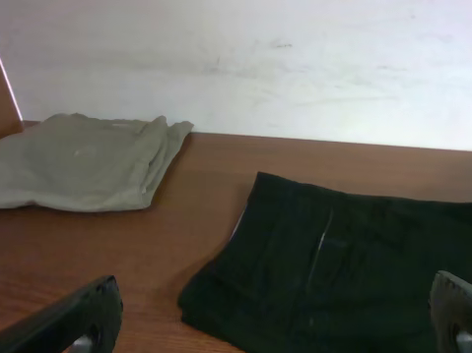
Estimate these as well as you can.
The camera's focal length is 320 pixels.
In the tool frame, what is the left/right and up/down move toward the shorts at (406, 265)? Aligning the claw with the shorts at (406, 265) in the gripper frame takes 14.0 cm to the right and 16.5 cm down.
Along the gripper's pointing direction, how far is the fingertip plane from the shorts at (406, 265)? That'd be 19.7 cm.
